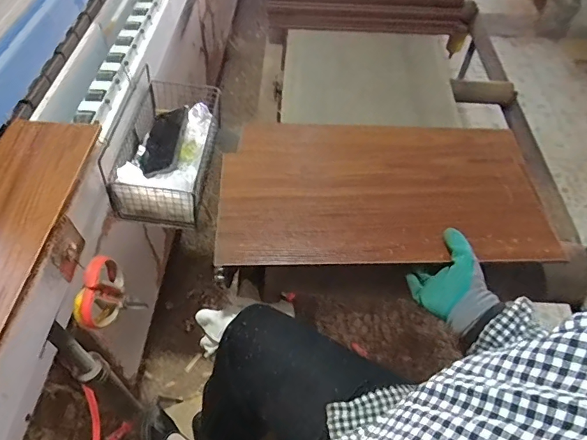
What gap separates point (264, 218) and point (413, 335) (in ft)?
2.90

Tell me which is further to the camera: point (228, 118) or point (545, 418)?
point (228, 118)

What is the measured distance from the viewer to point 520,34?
2.03 meters

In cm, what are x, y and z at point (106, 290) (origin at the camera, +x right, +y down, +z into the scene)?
(-26.7, 10.1, 58.6)

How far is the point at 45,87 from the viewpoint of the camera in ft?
1.95

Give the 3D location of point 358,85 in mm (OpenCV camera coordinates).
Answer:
(137, -291, 933)

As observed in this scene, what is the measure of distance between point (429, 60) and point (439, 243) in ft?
1.79

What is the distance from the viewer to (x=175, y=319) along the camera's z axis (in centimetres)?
134.6

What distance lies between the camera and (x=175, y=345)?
131.4 centimetres

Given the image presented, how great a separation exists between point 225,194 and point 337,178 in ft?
0.61

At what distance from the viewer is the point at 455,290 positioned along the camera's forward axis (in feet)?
1.84

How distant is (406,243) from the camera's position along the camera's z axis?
0.62 metres

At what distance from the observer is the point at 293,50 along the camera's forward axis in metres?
1.00

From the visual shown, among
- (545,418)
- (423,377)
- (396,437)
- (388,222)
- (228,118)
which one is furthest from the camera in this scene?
(228,118)

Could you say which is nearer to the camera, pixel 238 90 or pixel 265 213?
pixel 265 213

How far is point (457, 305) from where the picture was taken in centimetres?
54.7

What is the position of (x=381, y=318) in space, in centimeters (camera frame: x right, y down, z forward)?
(27.6, 31.2, 137.7)

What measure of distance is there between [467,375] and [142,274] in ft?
3.32

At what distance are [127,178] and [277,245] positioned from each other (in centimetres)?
24.7

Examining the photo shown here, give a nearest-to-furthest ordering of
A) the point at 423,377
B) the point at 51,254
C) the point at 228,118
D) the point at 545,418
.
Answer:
1. the point at 545,418
2. the point at 51,254
3. the point at 423,377
4. the point at 228,118

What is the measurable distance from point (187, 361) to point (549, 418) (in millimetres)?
1197

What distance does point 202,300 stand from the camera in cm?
140.0

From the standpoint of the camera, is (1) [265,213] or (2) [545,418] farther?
(1) [265,213]
